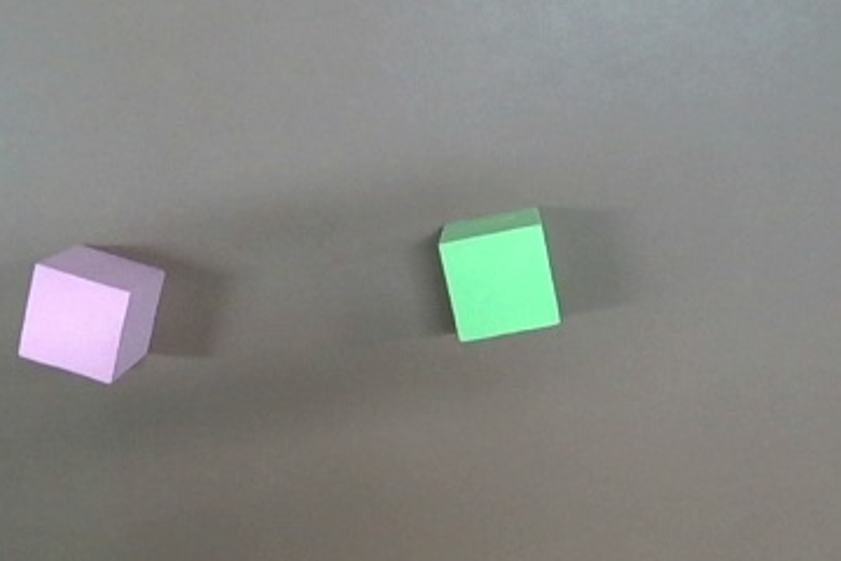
Q1. Which direction, left or right from the camera's perspective, does the light pink block located at (94,300) travel if someone pushes it directly toward the green block located at (498,281)? Answer in JSON.
A1. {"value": "right"}

Q2. Which side edge of the image does the light pink block located at (94,300) manage to be nearer to than the green block located at (498,281), right or left? Answer in JSON.
A2. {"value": "left"}

